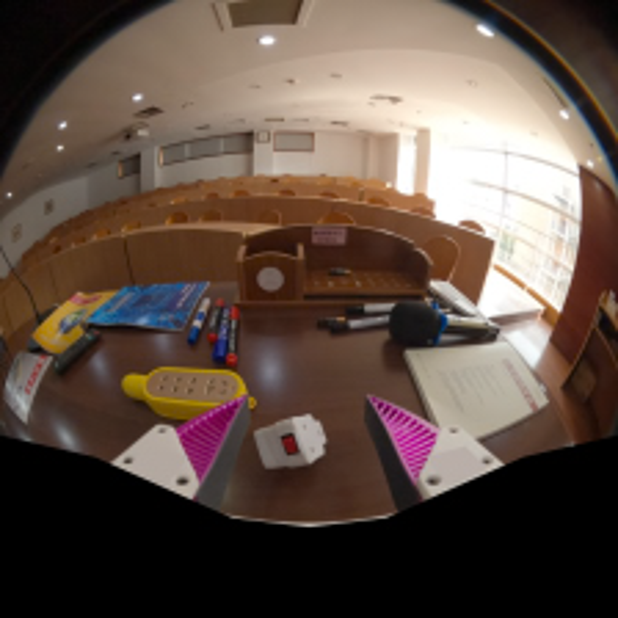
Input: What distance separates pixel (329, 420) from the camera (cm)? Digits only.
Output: 26.2
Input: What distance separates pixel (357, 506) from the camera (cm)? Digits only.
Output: 16.6
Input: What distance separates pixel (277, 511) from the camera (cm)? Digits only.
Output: 16.0
